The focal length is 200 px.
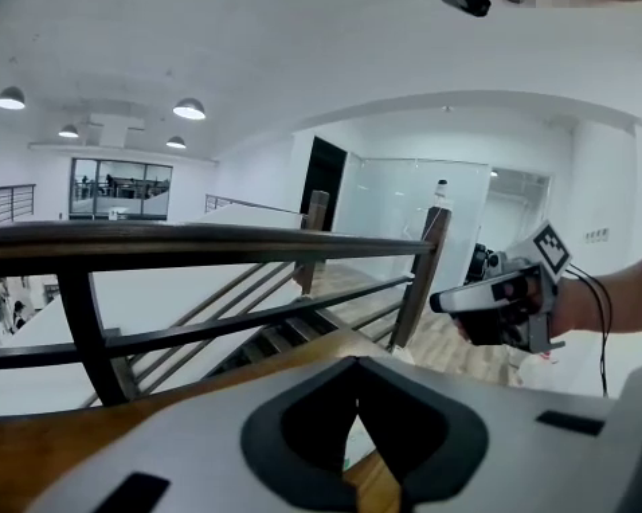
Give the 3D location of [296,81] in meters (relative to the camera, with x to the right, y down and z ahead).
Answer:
(-0.436, -2.546, 2.419)

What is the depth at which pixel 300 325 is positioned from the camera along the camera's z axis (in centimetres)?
221.6

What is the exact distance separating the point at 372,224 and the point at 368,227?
0.107 meters

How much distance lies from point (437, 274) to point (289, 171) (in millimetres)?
2948

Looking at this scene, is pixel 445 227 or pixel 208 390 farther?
pixel 445 227

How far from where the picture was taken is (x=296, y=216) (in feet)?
7.780

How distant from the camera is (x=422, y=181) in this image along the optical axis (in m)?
3.121

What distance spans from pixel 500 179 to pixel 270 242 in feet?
17.465

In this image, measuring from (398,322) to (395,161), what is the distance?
3.273 meters

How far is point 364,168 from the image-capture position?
13.122 ft

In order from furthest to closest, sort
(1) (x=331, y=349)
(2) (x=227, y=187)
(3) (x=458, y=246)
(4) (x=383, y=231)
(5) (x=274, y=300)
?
(2) (x=227, y=187)
(4) (x=383, y=231)
(3) (x=458, y=246)
(5) (x=274, y=300)
(1) (x=331, y=349)

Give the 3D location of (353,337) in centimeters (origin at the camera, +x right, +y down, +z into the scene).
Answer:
(10.0, 25.7, 60.4)

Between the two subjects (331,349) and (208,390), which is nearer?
(208,390)

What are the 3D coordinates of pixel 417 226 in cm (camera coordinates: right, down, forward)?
(164.9, -53.1, 322.1)

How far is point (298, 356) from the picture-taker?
481 millimetres

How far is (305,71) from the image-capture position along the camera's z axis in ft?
7.434

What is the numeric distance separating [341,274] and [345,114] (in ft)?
8.701

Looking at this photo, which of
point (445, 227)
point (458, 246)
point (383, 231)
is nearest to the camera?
point (445, 227)

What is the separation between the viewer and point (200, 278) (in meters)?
1.755

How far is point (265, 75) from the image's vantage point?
303.2 centimetres

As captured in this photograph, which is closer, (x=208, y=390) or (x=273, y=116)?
(x=208, y=390)

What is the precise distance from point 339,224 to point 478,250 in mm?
3310

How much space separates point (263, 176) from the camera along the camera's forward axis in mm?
3720
